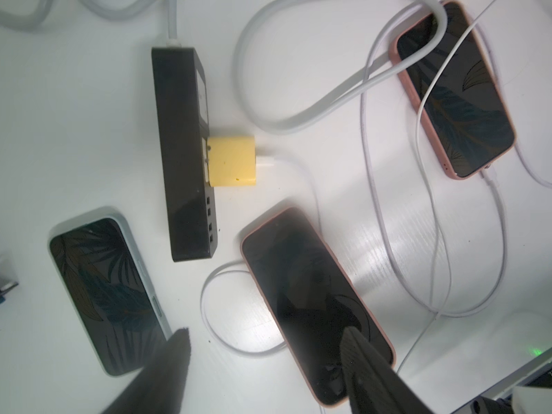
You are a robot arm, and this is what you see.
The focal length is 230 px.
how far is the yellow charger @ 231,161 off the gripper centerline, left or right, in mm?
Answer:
left 29 mm
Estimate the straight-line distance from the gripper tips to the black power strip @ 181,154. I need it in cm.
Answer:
13.5 cm
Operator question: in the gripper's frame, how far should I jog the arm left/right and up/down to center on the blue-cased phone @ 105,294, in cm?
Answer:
left 15.4 cm; down 8.6 cm
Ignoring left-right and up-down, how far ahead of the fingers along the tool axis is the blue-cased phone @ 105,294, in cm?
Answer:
10.2 cm
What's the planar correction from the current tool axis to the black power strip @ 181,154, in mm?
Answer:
left 64 mm; up 40 mm
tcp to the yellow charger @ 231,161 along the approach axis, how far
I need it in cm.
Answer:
13.3 cm
